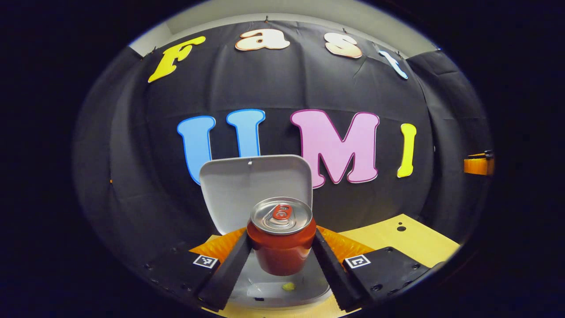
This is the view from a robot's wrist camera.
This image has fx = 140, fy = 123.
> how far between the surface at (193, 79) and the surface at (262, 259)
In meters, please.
0.659
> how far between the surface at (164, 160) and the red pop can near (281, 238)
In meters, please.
0.615
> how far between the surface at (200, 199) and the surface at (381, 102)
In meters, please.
0.895
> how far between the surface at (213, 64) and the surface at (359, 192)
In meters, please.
0.858
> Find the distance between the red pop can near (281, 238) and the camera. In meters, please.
0.096
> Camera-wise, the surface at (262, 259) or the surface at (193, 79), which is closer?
surface at (262, 259)
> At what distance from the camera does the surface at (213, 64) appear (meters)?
0.381
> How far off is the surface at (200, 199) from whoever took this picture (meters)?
0.497
